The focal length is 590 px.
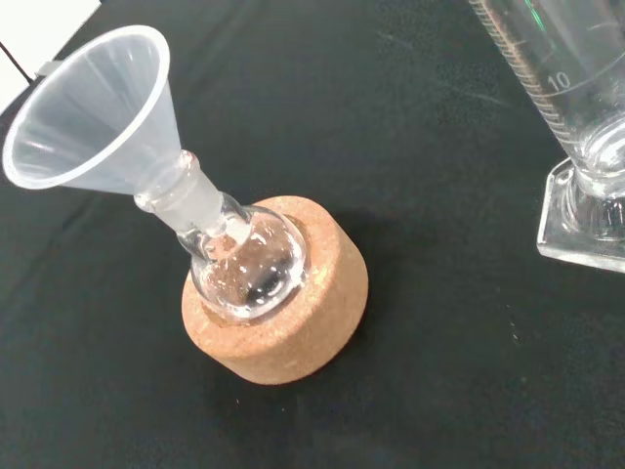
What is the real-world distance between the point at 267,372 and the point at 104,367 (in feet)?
0.370

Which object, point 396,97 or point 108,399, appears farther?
point 396,97

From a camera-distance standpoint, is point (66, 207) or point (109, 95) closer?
point (109, 95)

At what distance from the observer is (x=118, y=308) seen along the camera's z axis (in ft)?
1.095

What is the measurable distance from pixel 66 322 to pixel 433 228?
22.1 centimetres

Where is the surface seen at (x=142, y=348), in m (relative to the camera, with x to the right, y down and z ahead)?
(-0.088, 0.058, 0.306)

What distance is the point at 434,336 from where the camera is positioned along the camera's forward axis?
23.2cm

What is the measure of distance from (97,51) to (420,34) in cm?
20.6

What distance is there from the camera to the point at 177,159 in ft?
0.664

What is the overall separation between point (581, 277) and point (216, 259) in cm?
13.6

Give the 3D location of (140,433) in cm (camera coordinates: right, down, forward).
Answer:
(-8.0, 9.0, 27.4)

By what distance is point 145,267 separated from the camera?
34.4 centimetres

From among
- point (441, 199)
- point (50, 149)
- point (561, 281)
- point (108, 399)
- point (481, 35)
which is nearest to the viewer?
point (50, 149)

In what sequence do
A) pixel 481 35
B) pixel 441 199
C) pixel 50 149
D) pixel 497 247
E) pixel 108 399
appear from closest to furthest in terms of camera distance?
1. pixel 50 149
2. pixel 497 247
3. pixel 441 199
4. pixel 108 399
5. pixel 481 35

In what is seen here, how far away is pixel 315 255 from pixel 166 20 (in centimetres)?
37.7

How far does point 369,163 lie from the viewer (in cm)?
30.5

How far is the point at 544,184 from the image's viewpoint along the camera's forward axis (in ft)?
0.810

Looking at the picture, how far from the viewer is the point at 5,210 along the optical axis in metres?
0.468

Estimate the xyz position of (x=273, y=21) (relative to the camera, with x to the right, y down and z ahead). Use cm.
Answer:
(-3.0, -15.6, 43.9)

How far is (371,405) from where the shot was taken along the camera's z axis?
0.228 meters

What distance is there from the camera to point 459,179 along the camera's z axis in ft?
0.889

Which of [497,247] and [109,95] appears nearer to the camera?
[109,95]

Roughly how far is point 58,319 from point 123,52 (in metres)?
0.211
